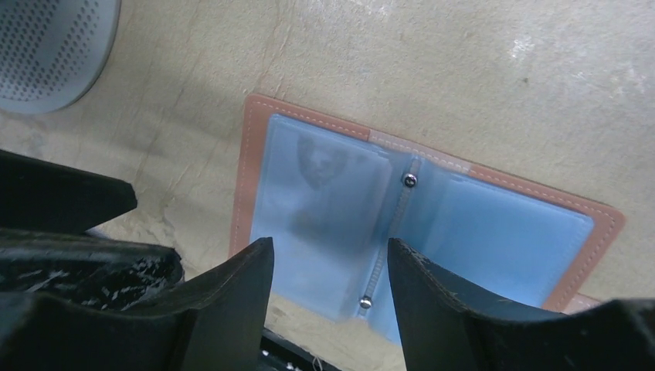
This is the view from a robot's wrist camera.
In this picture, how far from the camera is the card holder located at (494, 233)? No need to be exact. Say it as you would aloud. fourteen centimetres
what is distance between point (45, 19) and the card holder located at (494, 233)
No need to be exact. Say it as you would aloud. twenty-four centimetres
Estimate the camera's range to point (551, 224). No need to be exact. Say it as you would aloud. thirteen centimetres
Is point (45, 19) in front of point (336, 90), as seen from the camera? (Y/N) N
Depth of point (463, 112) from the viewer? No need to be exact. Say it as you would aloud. thirteen centimetres
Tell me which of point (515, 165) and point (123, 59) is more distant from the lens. point (123, 59)
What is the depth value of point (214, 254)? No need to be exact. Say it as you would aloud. twenty centimetres
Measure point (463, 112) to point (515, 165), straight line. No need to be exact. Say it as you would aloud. three centimetres
